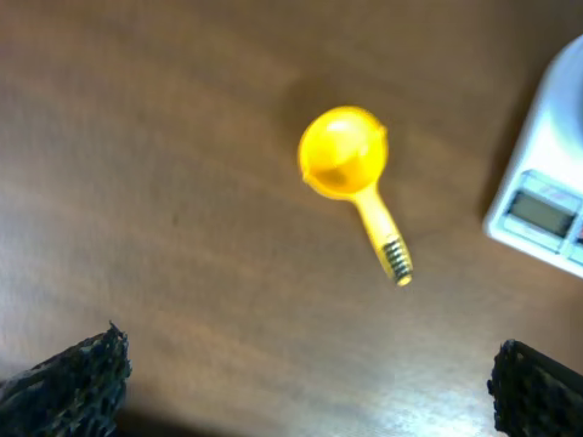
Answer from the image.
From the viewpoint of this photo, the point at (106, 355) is 88 mm away.
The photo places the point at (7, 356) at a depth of 303 mm.
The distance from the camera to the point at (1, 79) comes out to 293 mm.
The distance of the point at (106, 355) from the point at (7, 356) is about 282 mm.
